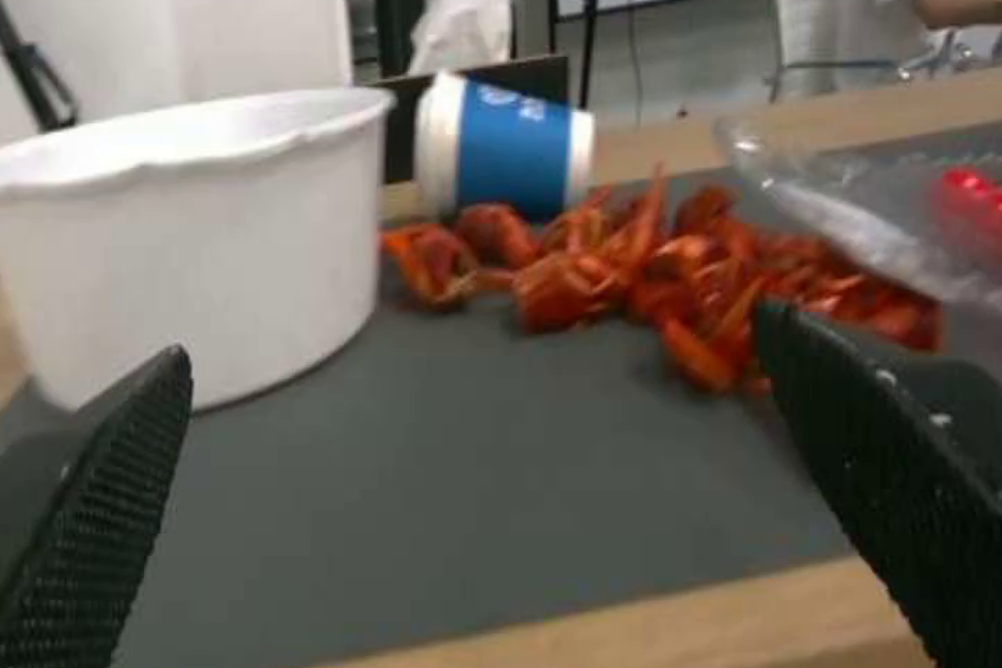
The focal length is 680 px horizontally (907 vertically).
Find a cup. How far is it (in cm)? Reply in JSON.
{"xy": [491, 144], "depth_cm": 48.7}
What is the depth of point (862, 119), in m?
0.693
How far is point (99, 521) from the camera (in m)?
0.087
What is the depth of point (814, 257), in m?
0.315
